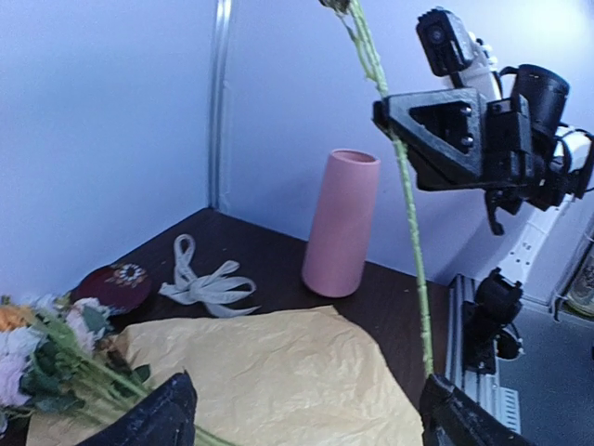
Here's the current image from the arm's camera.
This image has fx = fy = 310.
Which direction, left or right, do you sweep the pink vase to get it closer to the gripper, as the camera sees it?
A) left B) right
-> A)
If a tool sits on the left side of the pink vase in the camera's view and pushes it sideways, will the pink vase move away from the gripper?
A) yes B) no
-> A)
